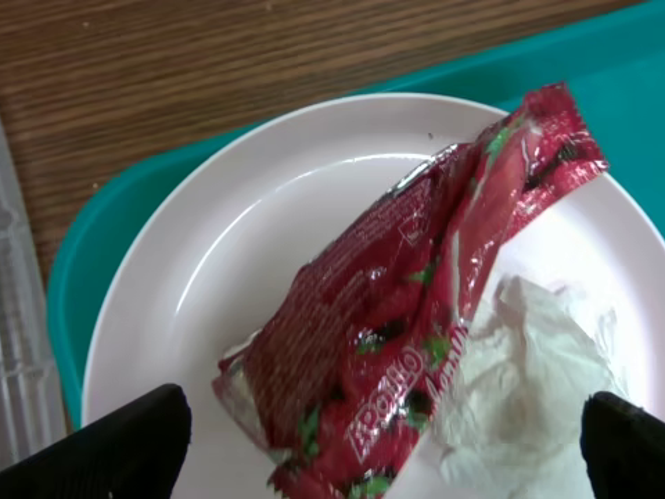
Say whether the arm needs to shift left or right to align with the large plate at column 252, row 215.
Left
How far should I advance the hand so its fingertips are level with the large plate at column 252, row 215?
6.8 cm
